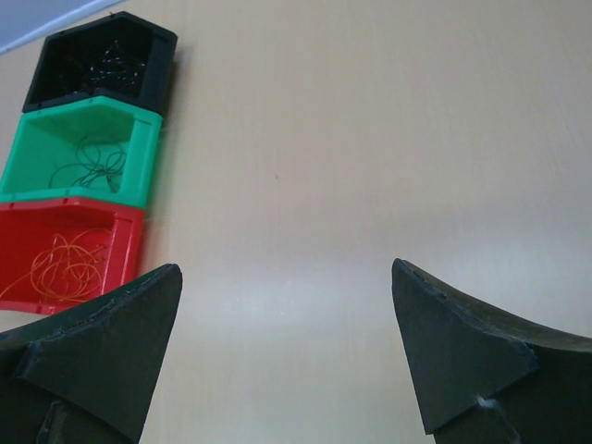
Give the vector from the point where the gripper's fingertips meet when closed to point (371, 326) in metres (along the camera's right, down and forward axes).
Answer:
(0.068, 0.069, 0.164)

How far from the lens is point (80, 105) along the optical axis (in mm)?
422

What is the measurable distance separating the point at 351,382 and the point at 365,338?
3.8cm

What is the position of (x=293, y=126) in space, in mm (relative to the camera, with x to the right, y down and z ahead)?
(-5, -108, 403)

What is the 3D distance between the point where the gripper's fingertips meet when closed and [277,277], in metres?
0.21

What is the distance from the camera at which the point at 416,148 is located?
13.68 inches

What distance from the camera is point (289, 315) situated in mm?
341

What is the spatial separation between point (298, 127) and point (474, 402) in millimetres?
354

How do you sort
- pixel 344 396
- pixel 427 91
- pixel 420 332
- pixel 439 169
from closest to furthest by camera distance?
pixel 420 332
pixel 344 396
pixel 439 169
pixel 427 91

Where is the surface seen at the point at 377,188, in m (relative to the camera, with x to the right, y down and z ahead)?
(0.076, -0.035, 0.349)

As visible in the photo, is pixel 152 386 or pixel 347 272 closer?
pixel 152 386

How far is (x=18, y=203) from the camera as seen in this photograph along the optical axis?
41.2 cm

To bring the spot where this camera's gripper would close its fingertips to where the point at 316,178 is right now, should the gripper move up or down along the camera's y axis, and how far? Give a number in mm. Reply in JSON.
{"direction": "up", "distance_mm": 67}

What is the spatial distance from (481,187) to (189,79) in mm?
383

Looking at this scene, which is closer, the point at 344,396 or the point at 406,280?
the point at 406,280

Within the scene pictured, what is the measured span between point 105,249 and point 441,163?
15.34 inches

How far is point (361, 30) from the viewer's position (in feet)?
1.35

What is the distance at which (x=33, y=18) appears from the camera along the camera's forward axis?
642 millimetres

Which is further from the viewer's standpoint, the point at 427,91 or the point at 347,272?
the point at 427,91

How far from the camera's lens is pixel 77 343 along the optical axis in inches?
3.17

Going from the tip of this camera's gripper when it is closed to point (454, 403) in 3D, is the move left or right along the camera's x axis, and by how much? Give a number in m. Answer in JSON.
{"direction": "right", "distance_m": 0.045}

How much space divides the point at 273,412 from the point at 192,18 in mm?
518

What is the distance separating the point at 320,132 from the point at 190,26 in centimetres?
28.7

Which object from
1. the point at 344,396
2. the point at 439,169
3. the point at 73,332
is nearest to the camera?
the point at 73,332

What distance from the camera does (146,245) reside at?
16.67 inches

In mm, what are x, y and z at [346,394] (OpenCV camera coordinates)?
(41, 142, 304)

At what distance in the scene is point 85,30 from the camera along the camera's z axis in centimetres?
46.3
